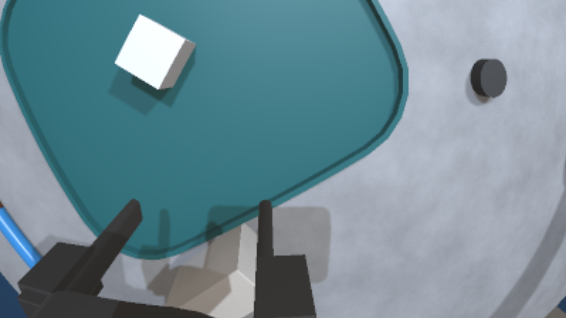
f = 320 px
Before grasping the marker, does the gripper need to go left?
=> yes
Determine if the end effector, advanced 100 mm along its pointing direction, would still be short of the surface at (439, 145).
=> no
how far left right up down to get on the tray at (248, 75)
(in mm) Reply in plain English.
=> Move 24 mm to the right and 65 mm up.
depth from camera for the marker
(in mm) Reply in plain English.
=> It's roughly 204 mm from the lens.
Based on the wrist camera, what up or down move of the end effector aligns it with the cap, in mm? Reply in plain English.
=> 69 mm up.
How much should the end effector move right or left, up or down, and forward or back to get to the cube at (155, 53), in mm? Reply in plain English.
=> Shift 29 mm to the left, 81 mm up and 32 mm forward.
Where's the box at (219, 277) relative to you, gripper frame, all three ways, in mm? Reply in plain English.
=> Estimate: 7 mm to the right, 47 mm down and 3 mm forward.
